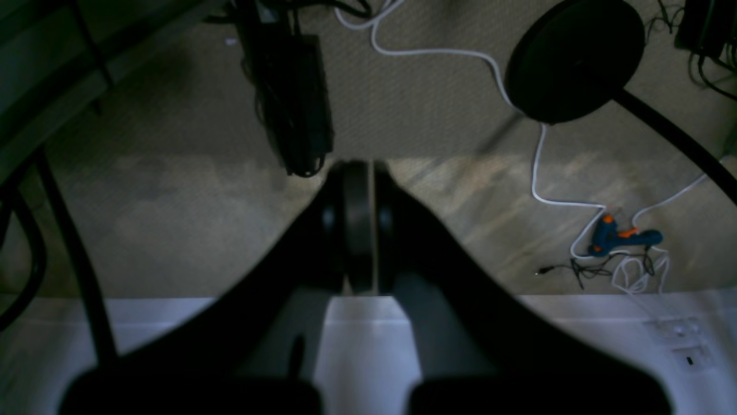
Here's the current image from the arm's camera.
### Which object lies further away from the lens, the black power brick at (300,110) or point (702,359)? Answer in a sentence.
When the black power brick at (300,110) and point (702,359) are compared by camera distance, the farther is point (702,359).

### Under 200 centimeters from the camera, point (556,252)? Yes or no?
yes

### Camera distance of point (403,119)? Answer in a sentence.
Point (403,119) sits 64.3 centimeters from the camera.

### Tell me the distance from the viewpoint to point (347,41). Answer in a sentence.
The camera sees point (347,41) at a depth of 54.5 centimeters.

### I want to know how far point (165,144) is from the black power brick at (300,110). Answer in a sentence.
The real-world distance between point (165,144) and the black power brick at (300,110) is approximately 33.1 centimeters.

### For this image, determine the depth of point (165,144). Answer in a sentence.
From the viewpoint of this photo, point (165,144) is 67.3 centimeters away.

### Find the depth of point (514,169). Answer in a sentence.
The distance between the lens and point (514,169) is 73.5 centimeters.

